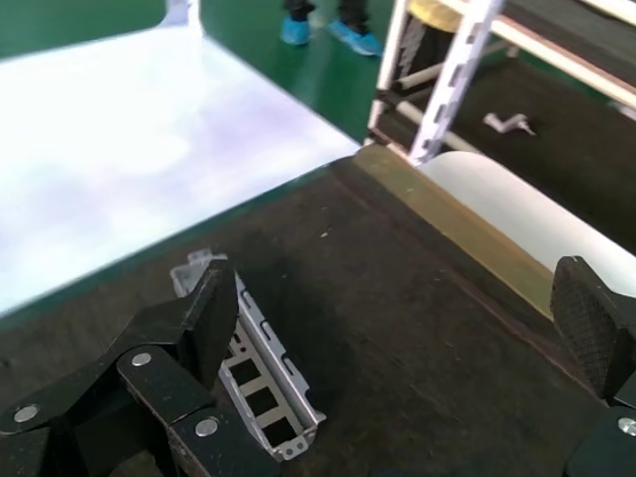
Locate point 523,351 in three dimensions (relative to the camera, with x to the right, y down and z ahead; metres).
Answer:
(0.138, 0.076, 0.320)

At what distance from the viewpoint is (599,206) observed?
3.575ft

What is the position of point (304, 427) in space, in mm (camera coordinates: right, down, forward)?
(-7, 102, 269)

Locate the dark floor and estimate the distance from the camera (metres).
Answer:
(428,311), 0.336 metres

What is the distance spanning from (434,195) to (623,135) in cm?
119.0

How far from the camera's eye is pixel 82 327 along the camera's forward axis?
0.310m

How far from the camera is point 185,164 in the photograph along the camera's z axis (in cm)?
58.2

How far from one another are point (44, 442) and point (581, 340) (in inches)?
5.11

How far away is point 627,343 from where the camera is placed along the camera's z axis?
0.110 meters

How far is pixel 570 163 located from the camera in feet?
3.852

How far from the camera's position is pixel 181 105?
2.115ft

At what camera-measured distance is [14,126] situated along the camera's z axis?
55.7 cm

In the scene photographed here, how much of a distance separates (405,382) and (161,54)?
57.9cm

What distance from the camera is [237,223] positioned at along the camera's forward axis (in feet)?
1.234

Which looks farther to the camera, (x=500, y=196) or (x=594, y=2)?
(x=594, y=2)

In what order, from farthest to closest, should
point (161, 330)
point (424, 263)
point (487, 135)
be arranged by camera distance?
1. point (487, 135)
2. point (424, 263)
3. point (161, 330)

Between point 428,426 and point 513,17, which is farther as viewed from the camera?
point 513,17

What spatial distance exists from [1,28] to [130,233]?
5.117ft
